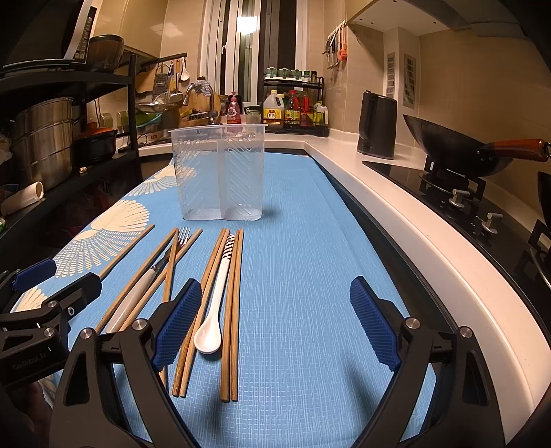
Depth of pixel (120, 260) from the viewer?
23.9 centimetres
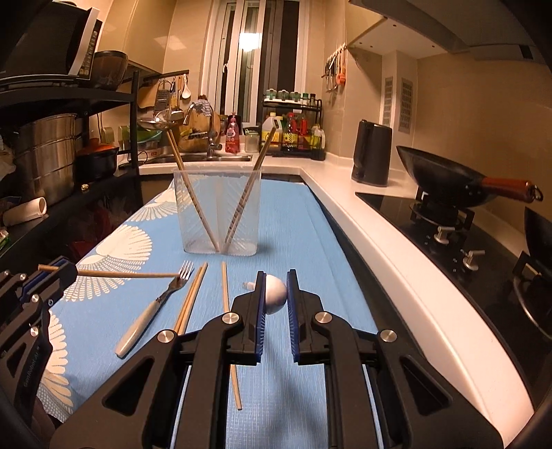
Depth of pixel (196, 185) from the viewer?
32.4 centimetres
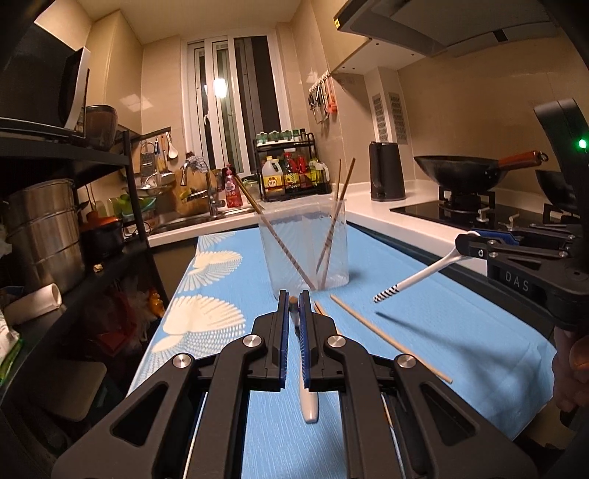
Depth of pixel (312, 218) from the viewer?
36.4 centimetres
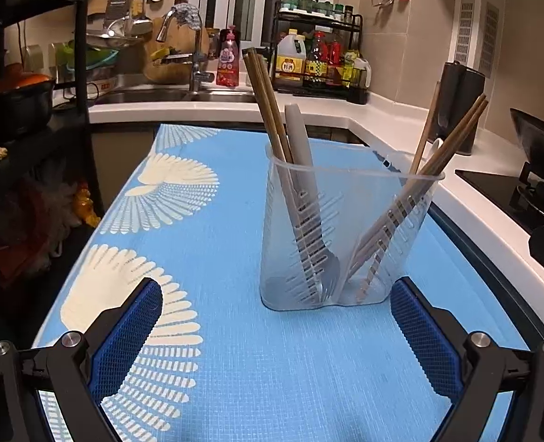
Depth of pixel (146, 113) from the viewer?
72.6 centimetres
